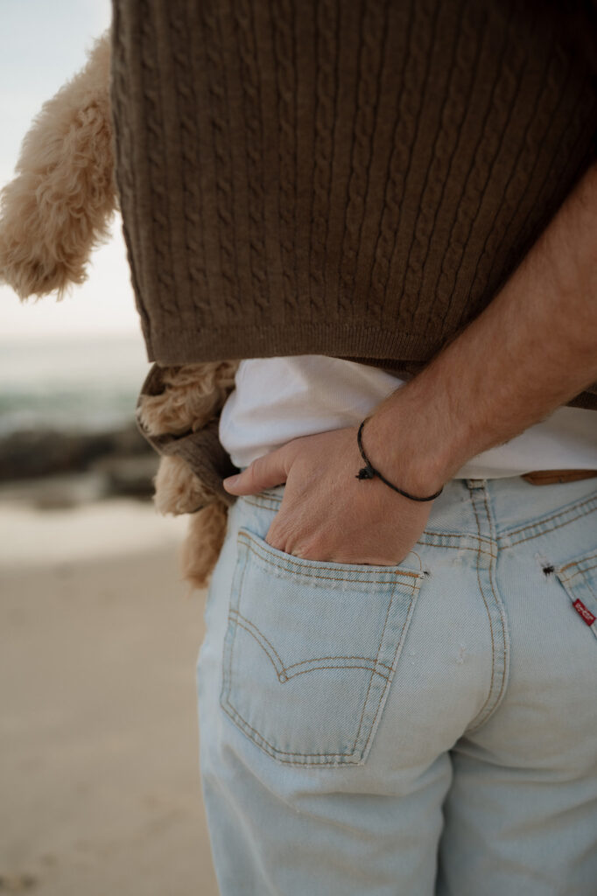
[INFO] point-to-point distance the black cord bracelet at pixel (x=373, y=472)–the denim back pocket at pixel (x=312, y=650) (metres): 0.133
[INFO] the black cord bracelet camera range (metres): 0.643
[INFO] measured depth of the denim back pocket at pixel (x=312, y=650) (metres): 0.657
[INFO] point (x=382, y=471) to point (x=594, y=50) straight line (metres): 0.288
